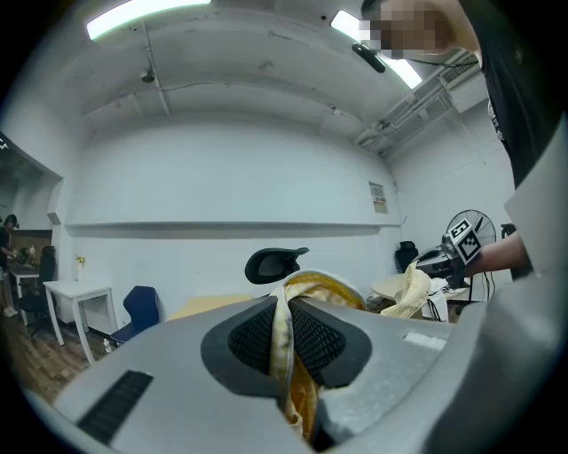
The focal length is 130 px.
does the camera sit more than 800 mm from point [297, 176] Yep
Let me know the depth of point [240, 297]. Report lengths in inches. 47.6 in
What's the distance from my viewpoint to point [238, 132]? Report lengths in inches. 56.3 in
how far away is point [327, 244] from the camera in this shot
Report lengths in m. 1.693 m
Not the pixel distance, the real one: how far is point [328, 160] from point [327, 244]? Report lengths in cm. 123.8 cm
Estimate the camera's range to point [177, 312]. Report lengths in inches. 36.1 in
